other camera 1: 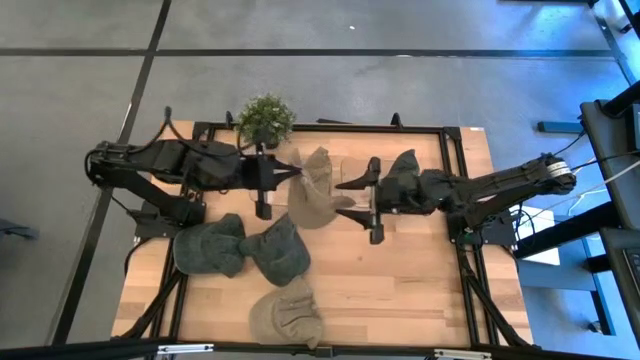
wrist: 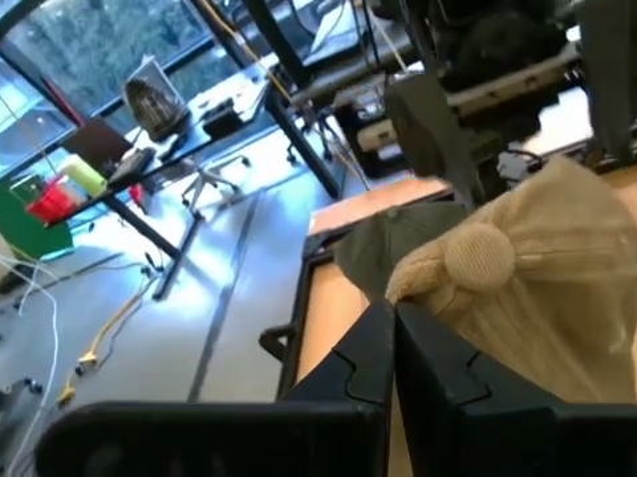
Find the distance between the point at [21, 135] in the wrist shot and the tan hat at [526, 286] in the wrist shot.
~5.16 m
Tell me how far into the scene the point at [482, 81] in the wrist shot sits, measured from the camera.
~0.22 m
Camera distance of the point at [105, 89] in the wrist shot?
~3.95 m
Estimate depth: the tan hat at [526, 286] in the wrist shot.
~0.11 m
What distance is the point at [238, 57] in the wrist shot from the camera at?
~3.47 m
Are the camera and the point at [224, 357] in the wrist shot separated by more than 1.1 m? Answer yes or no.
yes
